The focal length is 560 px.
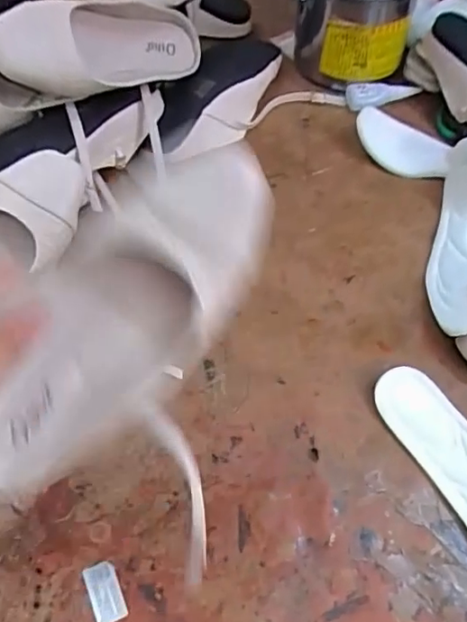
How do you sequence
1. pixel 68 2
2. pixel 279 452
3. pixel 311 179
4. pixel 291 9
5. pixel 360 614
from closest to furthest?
1. pixel 360 614
2. pixel 279 452
3. pixel 68 2
4. pixel 311 179
5. pixel 291 9

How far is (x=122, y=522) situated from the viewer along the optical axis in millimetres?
405

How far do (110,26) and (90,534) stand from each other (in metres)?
0.478

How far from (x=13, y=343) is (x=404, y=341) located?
1.052 feet

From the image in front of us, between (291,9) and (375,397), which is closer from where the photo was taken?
(375,397)

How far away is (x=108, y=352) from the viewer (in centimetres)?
32.1

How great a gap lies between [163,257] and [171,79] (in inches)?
15.08

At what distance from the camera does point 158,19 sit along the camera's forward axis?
2.026ft

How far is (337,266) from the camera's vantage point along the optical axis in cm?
53.7

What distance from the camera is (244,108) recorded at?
2.144 feet

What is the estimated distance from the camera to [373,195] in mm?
583

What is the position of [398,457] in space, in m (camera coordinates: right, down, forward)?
(0.131, 0.117, 0.428)

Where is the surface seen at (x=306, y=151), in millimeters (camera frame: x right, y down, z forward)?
(81, -171, 618)

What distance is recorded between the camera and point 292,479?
42.0 centimetres

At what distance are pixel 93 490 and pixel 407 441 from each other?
247mm

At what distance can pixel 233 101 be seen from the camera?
2.110ft

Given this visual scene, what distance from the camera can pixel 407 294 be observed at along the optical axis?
1.666 feet

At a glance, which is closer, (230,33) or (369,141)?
(369,141)

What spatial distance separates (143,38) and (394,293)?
1.219 feet

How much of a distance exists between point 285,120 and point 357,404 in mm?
362

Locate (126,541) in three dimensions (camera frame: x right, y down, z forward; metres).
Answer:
(-0.077, 0.166, 0.397)

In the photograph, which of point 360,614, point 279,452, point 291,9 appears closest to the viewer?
point 360,614

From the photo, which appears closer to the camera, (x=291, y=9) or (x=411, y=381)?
(x=411, y=381)
